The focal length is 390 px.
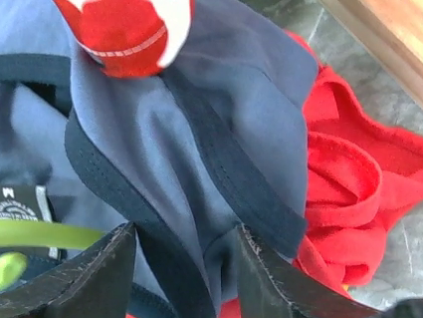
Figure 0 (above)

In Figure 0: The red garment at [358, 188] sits 0.204 m from the camera.
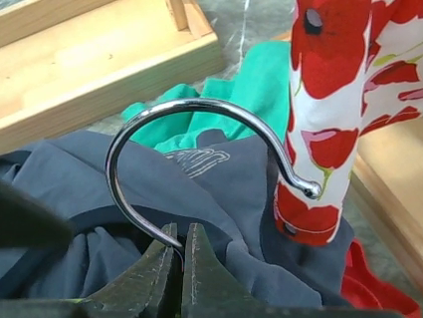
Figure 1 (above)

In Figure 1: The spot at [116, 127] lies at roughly 0.505 m from the camera.
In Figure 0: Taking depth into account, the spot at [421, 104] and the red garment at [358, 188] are 0.093 m apart.
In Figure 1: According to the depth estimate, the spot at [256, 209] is 0.247 m from the camera.
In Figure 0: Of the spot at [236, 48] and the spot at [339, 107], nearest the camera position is the spot at [236, 48].
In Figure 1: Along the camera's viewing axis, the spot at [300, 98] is 0.178 m out.
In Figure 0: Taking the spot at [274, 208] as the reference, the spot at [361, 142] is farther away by 0.104 m.
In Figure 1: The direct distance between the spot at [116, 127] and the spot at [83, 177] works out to 0.190 m.
